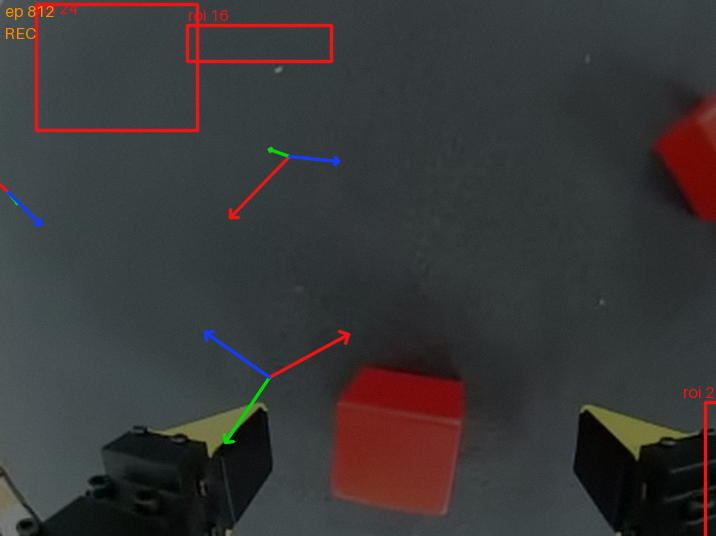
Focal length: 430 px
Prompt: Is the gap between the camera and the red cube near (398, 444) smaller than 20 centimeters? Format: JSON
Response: {"value": true}

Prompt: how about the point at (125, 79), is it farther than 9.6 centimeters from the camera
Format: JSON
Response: {"value": true}

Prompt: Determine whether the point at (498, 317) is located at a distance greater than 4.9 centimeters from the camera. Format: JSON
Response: {"value": true}

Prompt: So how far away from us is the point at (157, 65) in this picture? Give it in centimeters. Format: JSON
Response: {"value_cm": 13.8}

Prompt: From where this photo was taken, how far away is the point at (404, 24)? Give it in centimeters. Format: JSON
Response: {"value_cm": 11.4}

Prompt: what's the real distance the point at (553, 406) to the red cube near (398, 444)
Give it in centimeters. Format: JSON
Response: {"value_cm": 5.2}

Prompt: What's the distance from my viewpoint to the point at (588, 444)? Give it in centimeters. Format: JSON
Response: {"value_cm": 9.1}

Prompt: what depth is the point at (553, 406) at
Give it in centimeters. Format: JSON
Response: {"value_cm": 11.3}

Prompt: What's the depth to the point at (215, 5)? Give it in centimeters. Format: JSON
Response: {"value_cm": 13.0}

